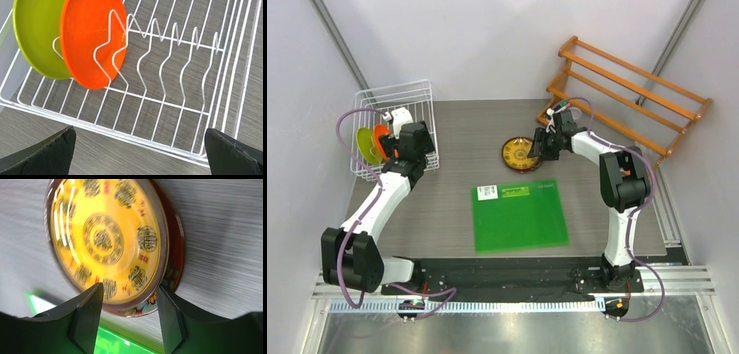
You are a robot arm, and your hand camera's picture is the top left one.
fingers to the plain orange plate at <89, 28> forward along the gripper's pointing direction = 184 millimetres.
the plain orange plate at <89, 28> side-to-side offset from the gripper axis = 73 millimetres left.
